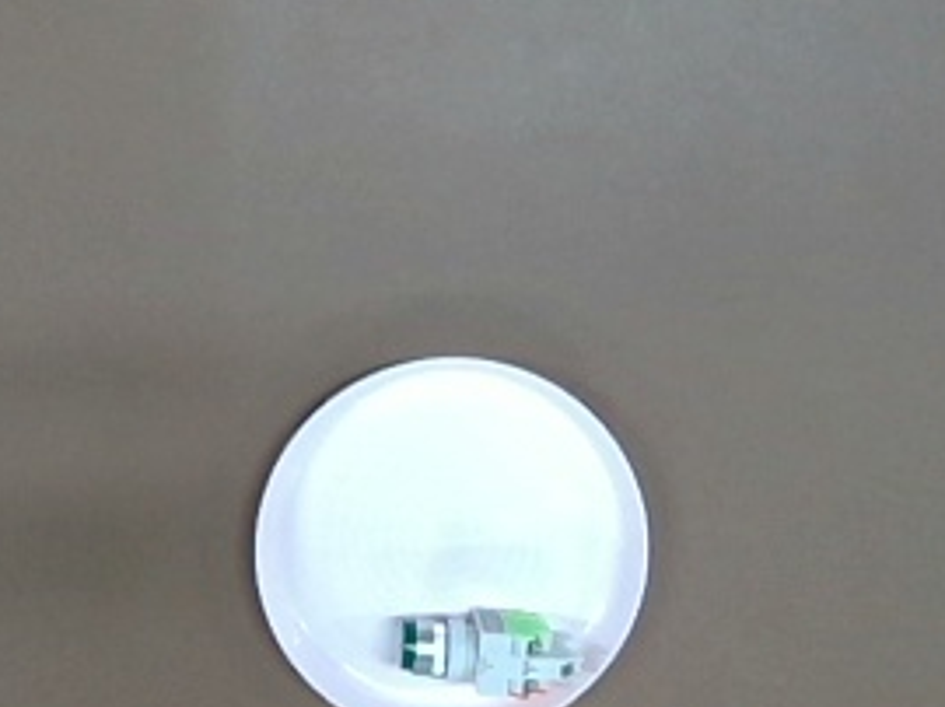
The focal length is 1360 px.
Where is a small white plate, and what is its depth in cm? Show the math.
Position in the image: (456, 484)
Endpoints: (257, 549), (645, 549)
Size in the image = 645 - 257 = 388 px
Actual size: about 18.3 cm
Distance = focal length * actual size / size in the image = 1360 * 18.3 / 388 = 64.1 cm
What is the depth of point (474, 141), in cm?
63.4
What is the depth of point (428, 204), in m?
0.636
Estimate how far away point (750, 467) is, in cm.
64.5
